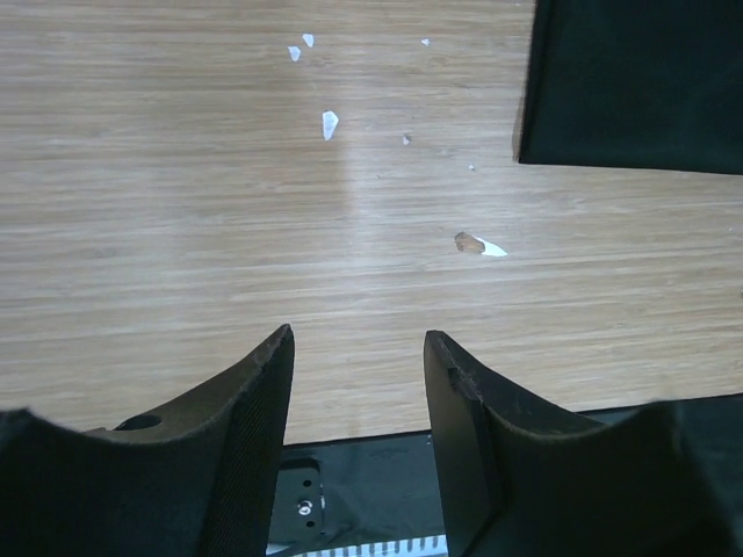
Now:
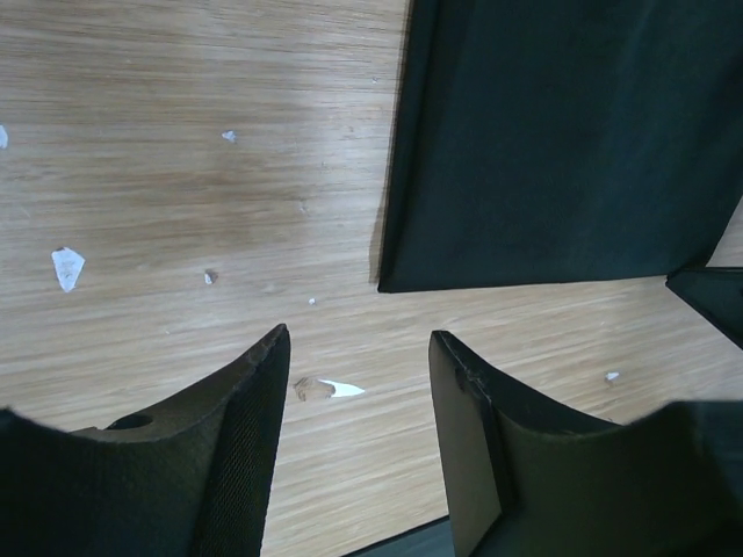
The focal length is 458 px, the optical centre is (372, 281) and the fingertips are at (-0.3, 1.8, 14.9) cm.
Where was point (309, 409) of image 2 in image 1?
[465, 261]
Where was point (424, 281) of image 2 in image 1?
[554, 156]
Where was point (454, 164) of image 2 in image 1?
[576, 61]
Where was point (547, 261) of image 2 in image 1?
[659, 146]
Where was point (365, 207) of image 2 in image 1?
[510, 96]
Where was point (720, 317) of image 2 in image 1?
out of view
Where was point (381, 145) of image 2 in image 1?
[523, 50]
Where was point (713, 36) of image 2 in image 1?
out of view
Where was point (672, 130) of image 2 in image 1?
out of view
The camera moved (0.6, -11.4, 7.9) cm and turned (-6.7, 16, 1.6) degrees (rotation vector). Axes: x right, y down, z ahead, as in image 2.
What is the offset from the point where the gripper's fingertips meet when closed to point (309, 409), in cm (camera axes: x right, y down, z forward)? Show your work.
In image 1: (465, 261)
Lens distortion: small
Corrected for the turn = (465, 261) rotated by (6.7, -16, -1.6) degrees = (335, 206)
Shift in y = 206 − 409 = -203 px
Pixels from centre = 206 − 281 = -75 px
Depth = (focal length × move down − pixels from centre × move ahead) ÷ shift = (458 × (-11.4) − (-75) × 7.9) ÷ (-203) = (-5221.2 − (-592.5)) ÷ (-203) = -4628.7 ÷ (-203) = 22.8 cm
Right of the camera = (x − centre x) × depth ÷ focal length = (309 − 372) × 22.8 ÷ 458 = -3.1 cm
Down from the camera = (y − centre y) × depth ÷ focal length = (409 − 281) × 22.8 ÷ 458 = 6.4 cm
From the fingertips = (right, down, depth) − fingertips = (-3.1, 6.4, 22.8) − (-0.3, 1.8, 14.9) = (-2.8, 4.6, 7.9) cm
Would closing now pinch that exact spot? no
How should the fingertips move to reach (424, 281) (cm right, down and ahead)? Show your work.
In image 1: (554, 156)
Lens distortion: small
Corrected for the turn = (554, 156) rotated by (6.7, -16, -1.6) degrees = (417, 103)
Shift in y = 103 − 281 = -178 px
Pixels from centre = 103 − 281 = -178 px
Depth = (focal length × move down − pixels from centre × move ahead) ÷ shift = (458 × (-11.4) − (-178) × 7.9) ÷ (-178) = (-5221.2 − (-1406.2)) ÷ (-178) = -3815 ÷ (-178) = 21.4 cm
Right of the camera = (x − centre x) × depth ÷ focal length = (424 − 372) × 21.4 ÷ 458 = 2.4 cm
Down from the camera = (y − centre y) × depth ÷ focal length = (281 − 281) × 21.4 ÷ 458 = 0.0 cm
From the fingertips = (right, down, depth) − fingertips = (2.4, 0.0, 21.4) − (-0.3, 1.8, 14.9) = (2.7, -1.8, 6.5) cm
Would closing now pinch that exact spot? no
